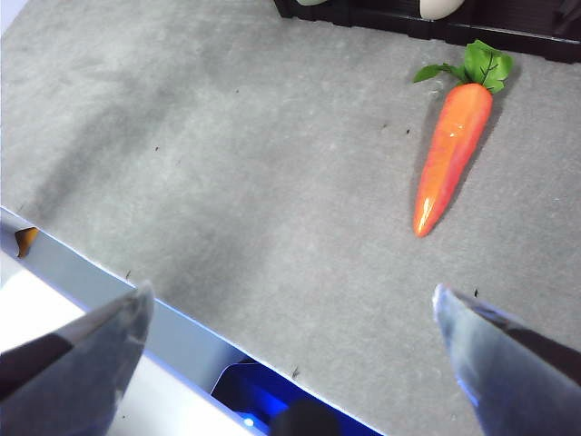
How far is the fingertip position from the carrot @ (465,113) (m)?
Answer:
Looks like 0.281 metres.
